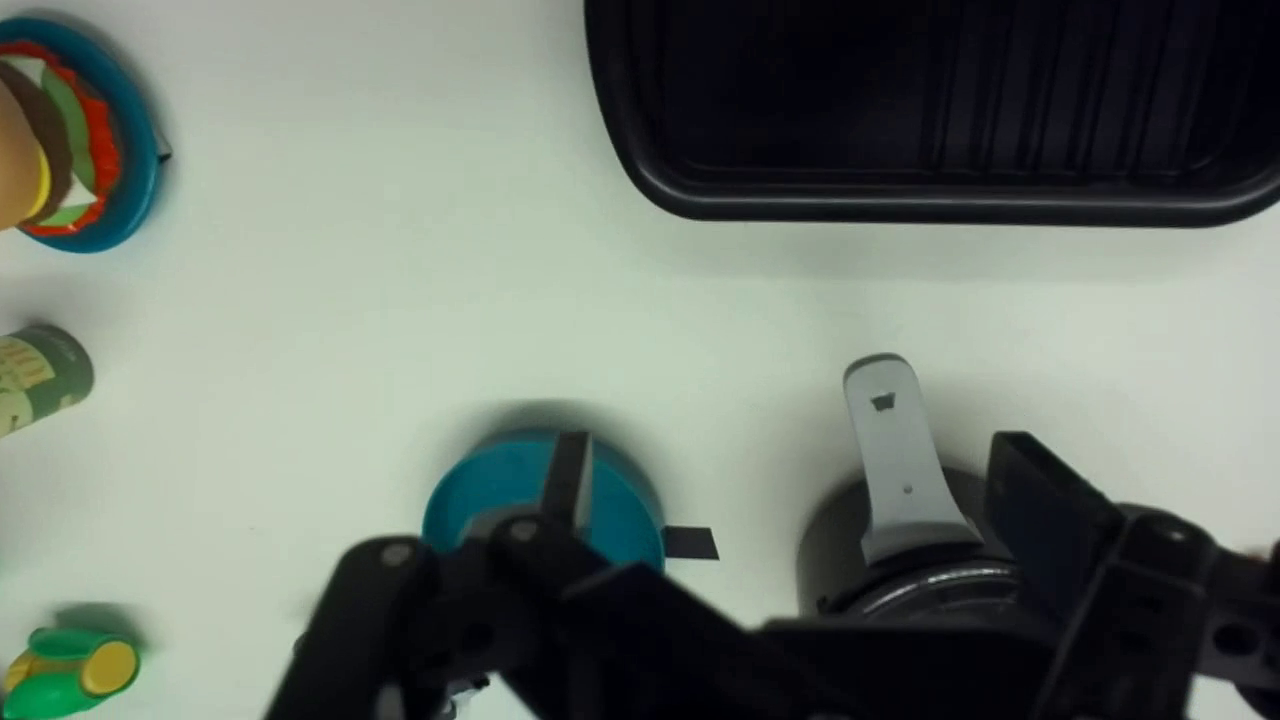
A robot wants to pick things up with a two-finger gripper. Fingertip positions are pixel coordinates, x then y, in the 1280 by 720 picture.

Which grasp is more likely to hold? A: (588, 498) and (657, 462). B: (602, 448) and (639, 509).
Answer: A

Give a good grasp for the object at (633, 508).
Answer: [[560, 476], [710, 504]]

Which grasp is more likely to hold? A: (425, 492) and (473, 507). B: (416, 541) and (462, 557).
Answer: A

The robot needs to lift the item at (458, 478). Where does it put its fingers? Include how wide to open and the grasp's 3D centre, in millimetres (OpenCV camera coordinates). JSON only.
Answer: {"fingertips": [[444, 439], [499, 487]], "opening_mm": 34, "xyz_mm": [-81, 48, 348]}

